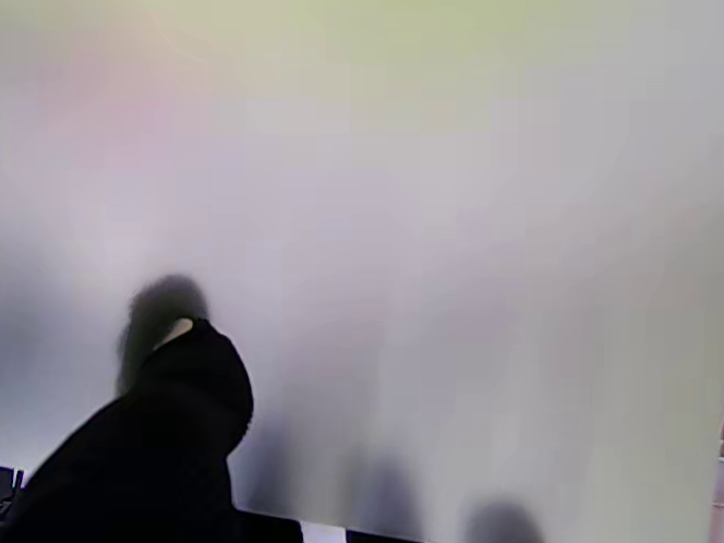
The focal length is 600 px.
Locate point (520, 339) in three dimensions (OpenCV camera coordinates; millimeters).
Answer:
(35, 16, 142)

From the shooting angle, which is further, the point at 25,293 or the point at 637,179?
the point at 637,179

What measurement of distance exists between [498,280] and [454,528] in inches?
2.25

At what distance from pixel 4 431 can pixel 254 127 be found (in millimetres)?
79

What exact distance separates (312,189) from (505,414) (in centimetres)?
6.8

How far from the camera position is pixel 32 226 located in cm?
10.7

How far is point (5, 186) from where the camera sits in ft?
0.343

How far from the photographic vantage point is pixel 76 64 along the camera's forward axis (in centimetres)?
10.7

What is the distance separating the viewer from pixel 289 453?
0.126 metres

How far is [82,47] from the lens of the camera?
0.107m

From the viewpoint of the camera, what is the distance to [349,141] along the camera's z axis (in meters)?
0.128

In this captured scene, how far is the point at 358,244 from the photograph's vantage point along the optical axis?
13.0 cm

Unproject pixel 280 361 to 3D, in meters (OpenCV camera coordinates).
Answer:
(-0.018, 0.019, 0.125)

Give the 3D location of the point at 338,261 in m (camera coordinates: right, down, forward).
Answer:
(-0.005, -0.002, 0.129)

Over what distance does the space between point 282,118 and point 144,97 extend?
27 millimetres

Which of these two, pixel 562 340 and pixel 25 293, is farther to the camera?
pixel 562 340

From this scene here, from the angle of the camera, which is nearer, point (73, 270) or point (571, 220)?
point (73, 270)

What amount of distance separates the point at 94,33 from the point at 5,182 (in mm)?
32

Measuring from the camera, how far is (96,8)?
0.352ft

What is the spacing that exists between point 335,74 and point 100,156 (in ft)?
0.162

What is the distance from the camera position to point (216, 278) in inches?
4.71
